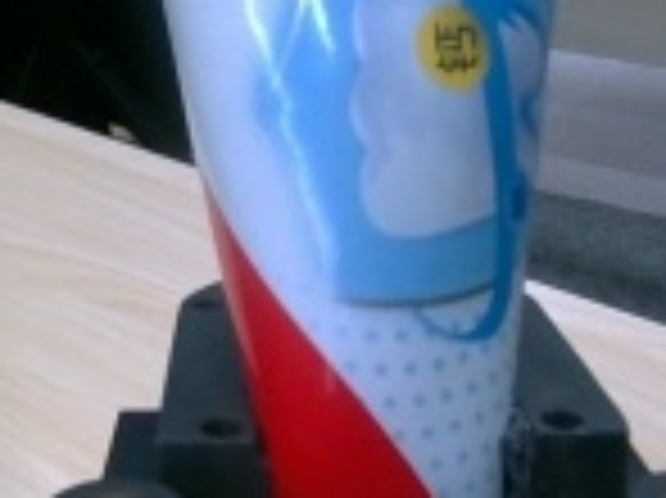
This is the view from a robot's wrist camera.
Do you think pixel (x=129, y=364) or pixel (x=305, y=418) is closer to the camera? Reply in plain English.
It's pixel (x=305, y=418).
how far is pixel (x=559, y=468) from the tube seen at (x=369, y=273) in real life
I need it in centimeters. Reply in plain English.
Best guess: 2.2 cm.
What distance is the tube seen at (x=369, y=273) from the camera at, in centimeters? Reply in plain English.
About 7.5 cm.
